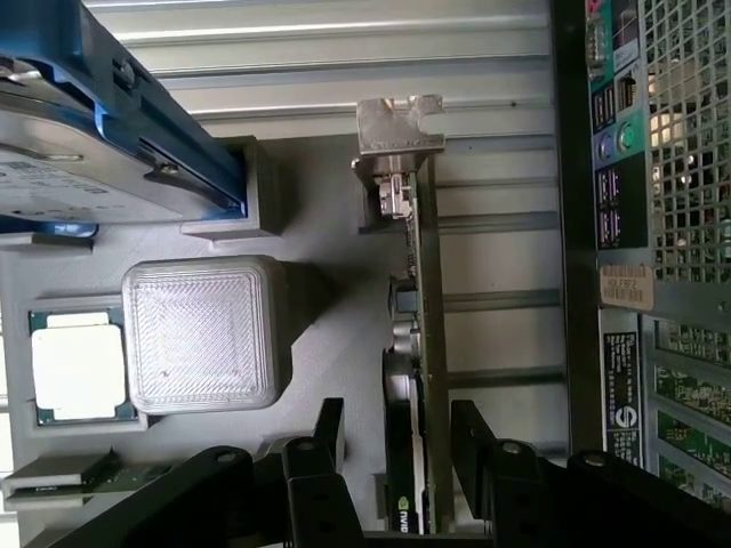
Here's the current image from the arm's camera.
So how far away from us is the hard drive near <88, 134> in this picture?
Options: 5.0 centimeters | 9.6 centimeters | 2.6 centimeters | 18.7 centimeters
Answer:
9.6 centimeters
